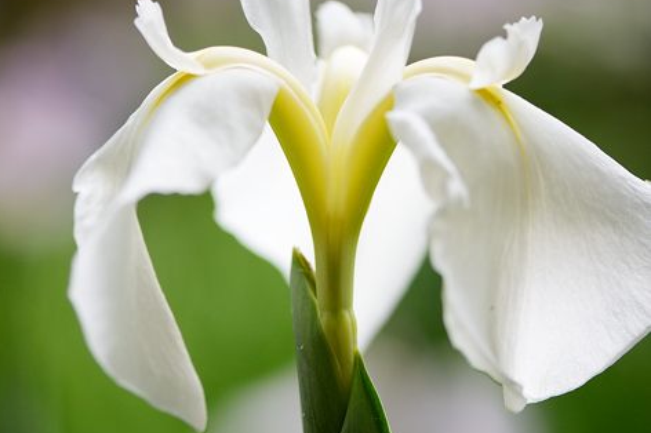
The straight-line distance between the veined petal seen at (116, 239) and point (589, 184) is seventy-seven millimetres.
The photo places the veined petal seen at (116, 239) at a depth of two hundred forty-nine millimetres.
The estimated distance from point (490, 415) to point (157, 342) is three hundred twenty-one millimetres.
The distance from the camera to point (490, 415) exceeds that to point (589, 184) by two hundred ninety-eight millimetres.
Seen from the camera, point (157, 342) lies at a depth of two hundred fifty-seven millimetres.
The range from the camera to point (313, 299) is two hundred seventy-two millimetres.
